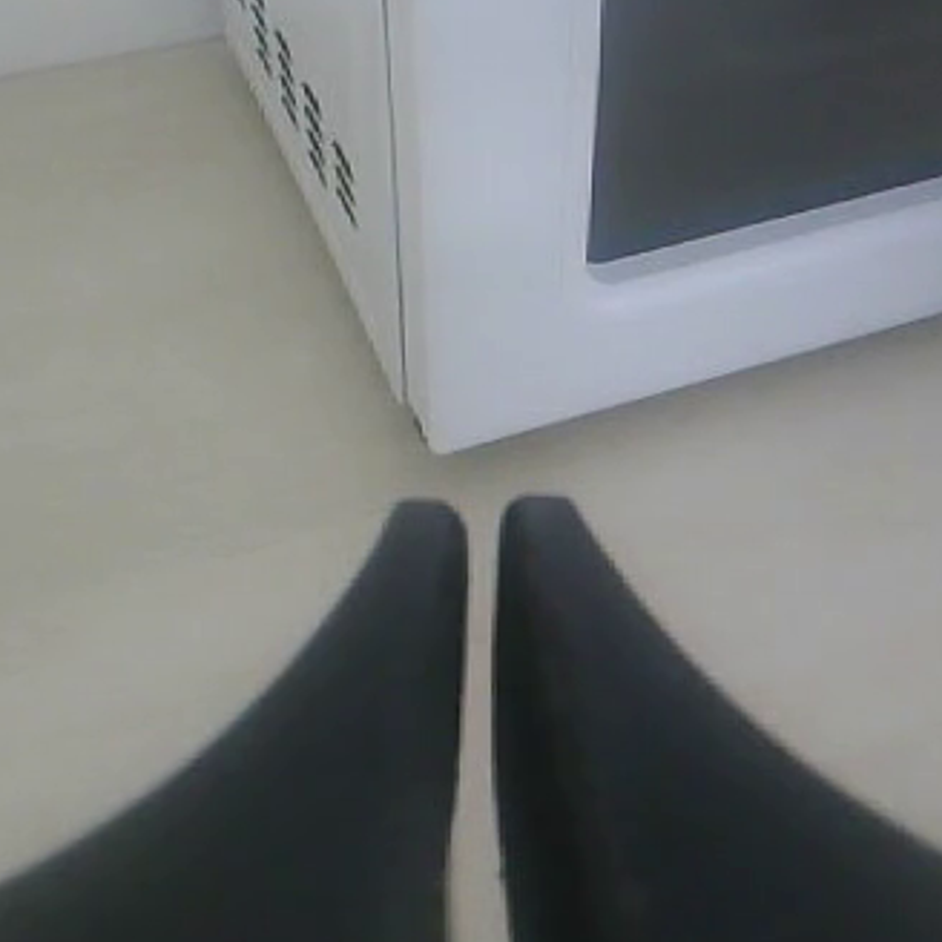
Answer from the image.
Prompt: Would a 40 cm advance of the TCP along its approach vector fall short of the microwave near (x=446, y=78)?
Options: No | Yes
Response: No

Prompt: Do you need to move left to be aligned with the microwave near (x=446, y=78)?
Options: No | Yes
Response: Yes

